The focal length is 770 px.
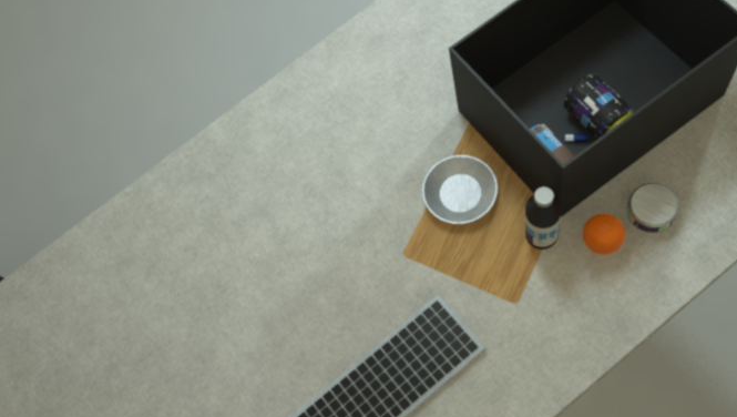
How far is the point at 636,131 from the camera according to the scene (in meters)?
1.29

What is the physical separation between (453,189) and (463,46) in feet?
0.90

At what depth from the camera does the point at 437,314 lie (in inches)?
53.92

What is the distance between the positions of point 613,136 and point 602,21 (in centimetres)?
41.1

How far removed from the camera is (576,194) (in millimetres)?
1361

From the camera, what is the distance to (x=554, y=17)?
1.47m

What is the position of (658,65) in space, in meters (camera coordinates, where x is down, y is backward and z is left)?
(-0.276, -1.488, -0.563)

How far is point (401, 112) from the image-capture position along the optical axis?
1.56m

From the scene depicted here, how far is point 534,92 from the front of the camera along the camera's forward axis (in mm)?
1515

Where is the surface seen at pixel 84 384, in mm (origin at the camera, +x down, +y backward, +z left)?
(330, -1458, 533)

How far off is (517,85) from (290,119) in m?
0.47

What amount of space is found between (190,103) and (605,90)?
143.6 centimetres

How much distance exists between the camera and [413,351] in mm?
1349

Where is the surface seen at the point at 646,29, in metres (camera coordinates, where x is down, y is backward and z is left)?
(-0.355, -1.523, -0.553)

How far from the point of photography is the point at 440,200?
146.3 cm

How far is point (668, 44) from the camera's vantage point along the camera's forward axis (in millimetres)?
1490
